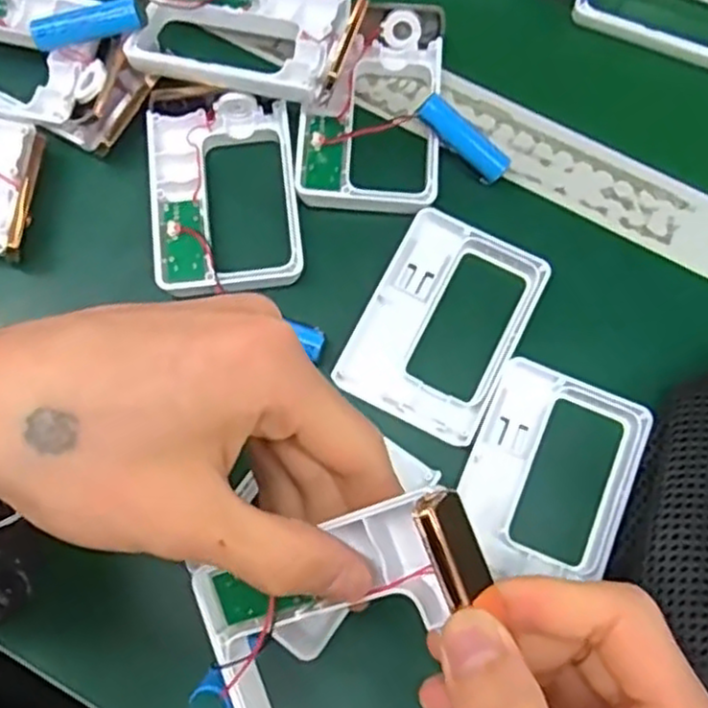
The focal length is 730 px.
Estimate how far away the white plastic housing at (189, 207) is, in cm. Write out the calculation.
Opposite edges: (227, 92), (227, 291)
Real size: about 9.5 cm
Apparent size = 291 - 92 = 199 px
Distance from the camera = focal length * real size / apparent size = 730 * 9.5 / 199 = 34.8 cm
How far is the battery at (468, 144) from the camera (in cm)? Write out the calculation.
Opposite edges: (422, 102), (503, 174)
Real size: about 5.2 cm
Apparent size = sqrt((503 - 422)^2 + (174 - 102)^2) = 108 px
Distance from the camera = focal length * real size / apparent size = 730 * 5.2 / 108 = 35.1 cm
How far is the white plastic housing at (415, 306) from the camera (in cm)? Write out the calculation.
Opposite edges: (488, 234), (395, 417)
Real size: about 9.4 cm
Apparent size = sqrt((488 - 395)^2 + (417 - 234)^2) = 205 px
Distance from the camera = focal length * real size / apparent size = 730 * 9.4 / 205 = 33.5 cm
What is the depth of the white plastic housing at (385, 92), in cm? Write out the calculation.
Opposite edges: (371, 4), (371, 211)
Real size: about 10.2 cm
Apparent size = 211 - 4 = 207 px
Distance from the camera = focal length * real size / apparent size = 730 * 10.2 / 207 = 36.0 cm
